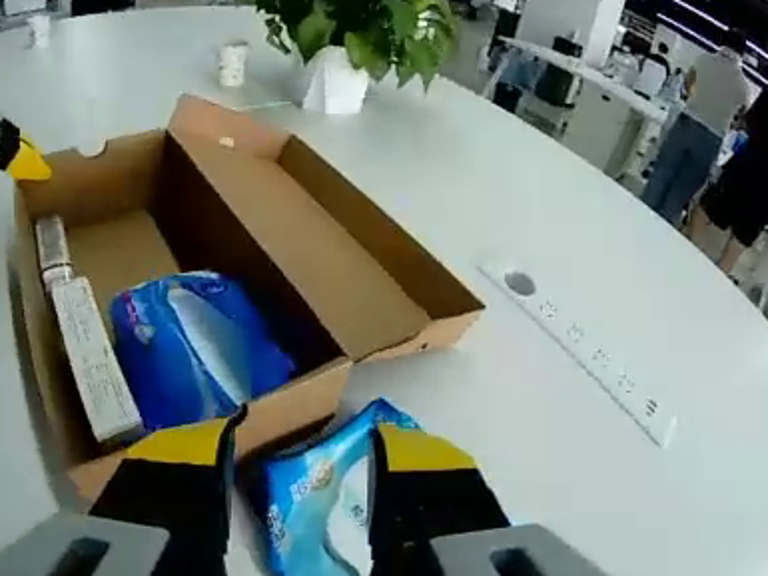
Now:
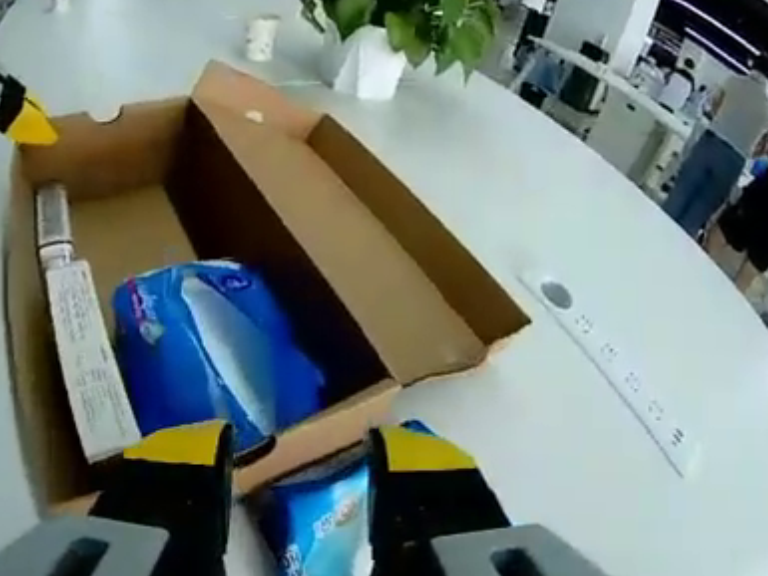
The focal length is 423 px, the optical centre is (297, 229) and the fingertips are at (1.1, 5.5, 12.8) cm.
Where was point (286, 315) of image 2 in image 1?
[257, 311]
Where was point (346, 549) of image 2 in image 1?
[322, 509]
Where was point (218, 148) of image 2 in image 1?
[193, 174]
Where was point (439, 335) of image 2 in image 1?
[395, 321]
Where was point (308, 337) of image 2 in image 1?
[278, 329]
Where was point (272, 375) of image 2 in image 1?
[247, 360]
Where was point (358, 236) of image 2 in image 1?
[323, 242]
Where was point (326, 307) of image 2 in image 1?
[291, 303]
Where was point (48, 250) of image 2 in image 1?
[50, 272]
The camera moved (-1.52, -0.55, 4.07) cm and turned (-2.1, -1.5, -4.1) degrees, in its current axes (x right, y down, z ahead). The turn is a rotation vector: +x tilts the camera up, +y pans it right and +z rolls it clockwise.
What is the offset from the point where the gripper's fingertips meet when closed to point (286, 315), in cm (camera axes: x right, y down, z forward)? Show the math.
Same point in image 1: (257, 311)
Lens distortion: small
With the camera's turn undone = (257, 311) rotated by (2.1, 1.5, 4.1) degrees = (263, 292)
Shift in x = 263 - 286 = -23 px
Pixels from centre = 263 - 297 = -34 px
Depth = (focal length · move right - pixels from centre · move ahead) / shift = (423 · (-1.52) - (-34) · 4.07) / (-23) = (-642.96 - (-138.38)) / (-23) = -504.58 / (-23) = 21.9 cm
Right of the camera = (x - centre x) · depth / focal length = (286 - 297) · 21.9 / 423 = -0.6 cm
Down from the camera = (y - centre y) · depth / focal length = (315 - 229) · 21.9 / 423 = 4.5 cm
Offset = (right, down, depth) - fingertips = (-0.6, 4.5, 21.9) - (1.1, 5.5, 12.8) = (-1.7, -1.0, 9.1) cm
Would closing now pinch that exact spot? no
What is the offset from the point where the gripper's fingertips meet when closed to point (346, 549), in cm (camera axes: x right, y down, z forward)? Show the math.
Same point in image 1: (322, 509)
Lens distortion: too large to triangulate
Estimated depth ≈ 15.6 cm
Right of the camera ≈ 2.3 cm
Down from the camera ≈ 15.1 cm
Offset = (right, down, depth) - fingertips = (2.3, 15.1, 15.6) - (1.1, 5.5, 12.8) = (1.2, 9.6, 2.8) cm
Would closing now pinch that exact spot? no
